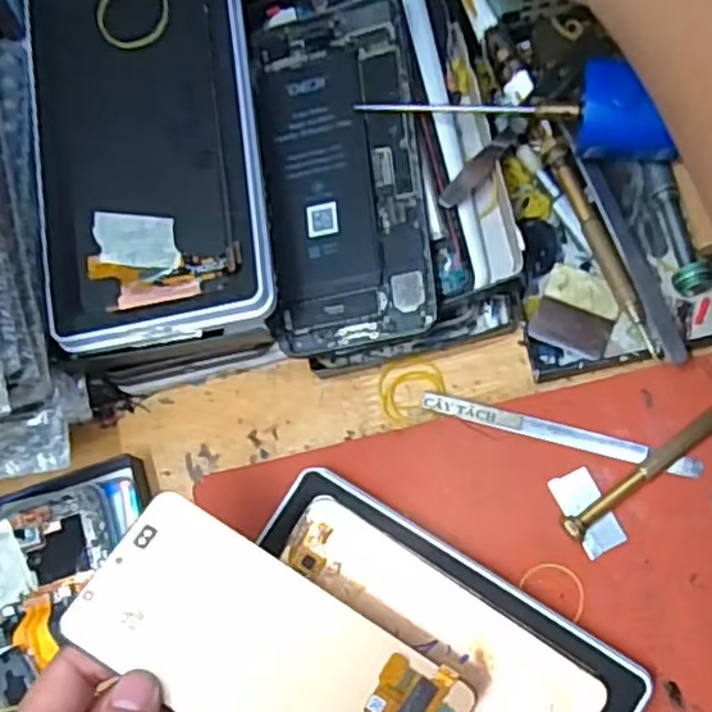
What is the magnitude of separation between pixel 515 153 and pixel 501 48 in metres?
0.047

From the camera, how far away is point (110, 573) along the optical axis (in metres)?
0.300

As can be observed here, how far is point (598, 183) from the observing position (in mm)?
367

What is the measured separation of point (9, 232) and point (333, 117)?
15.3cm

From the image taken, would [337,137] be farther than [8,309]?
Yes

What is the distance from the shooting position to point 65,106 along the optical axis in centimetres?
38.9

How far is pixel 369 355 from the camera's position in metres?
0.384

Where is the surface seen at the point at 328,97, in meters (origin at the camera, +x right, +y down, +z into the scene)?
(-0.011, -0.114, 0.388)

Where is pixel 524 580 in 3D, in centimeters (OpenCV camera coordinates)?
(7.6, 10.1, 33.1)

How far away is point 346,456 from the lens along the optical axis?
0.366 metres

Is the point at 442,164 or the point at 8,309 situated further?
the point at 442,164

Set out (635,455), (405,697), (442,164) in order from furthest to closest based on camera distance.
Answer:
(442,164), (635,455), (405,697)

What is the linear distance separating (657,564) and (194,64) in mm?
304

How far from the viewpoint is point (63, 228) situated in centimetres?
37.1

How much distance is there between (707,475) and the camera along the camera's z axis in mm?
329

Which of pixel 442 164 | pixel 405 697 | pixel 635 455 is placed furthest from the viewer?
pixel 442 164

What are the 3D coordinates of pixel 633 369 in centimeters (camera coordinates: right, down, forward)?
(12.9, 0.8, 35.4)

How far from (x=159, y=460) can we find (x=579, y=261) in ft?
0.743

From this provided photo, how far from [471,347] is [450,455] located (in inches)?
2.12

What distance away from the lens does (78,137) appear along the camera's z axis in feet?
1.263

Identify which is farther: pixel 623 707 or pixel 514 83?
pixel 514 83

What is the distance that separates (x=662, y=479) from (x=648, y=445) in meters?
0.017

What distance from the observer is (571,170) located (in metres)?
0.370
